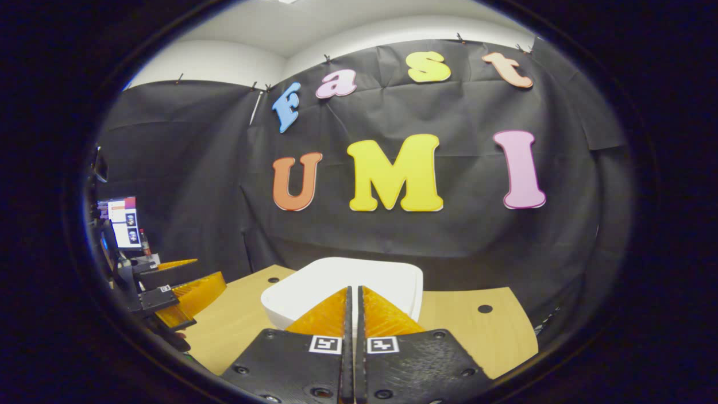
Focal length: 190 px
Prompt: How distant is the spot at pixel (364, 76) from the spot at pixel (382, 256)? Give it in inches. A rough figure will do. Digits only.
Response: 37

Prompt: Tell me how far into the scene the spot at pixel (478, 266) sits, measured from the camera. Give it in inches. A rough figure will do. Digits only.
Response: 20

Prompt: What's the camera-distance offset of the spot at pixel (292, 134) beyond the spot at pixel (382, 256)? Give it in inches. A rough figure will do. Digits only.
Response: 8

Prompt: Need depth of the spot at pixel (325, 131) from the camera. Give it in inches. A rough figure will do. Digits only.
Response: 31

Prompt: Check the photo: how much farther is the spot at pixel (364, 76) than the spot at pixel (425, 320)? Give it in inches. A rough figure will do. Digits only.
Response: 11

Prompt: Tell me the distance between the camera and the spot at pixel (288, 115). Give it in inches. A rough figure will do. Digits only.
Response: 35

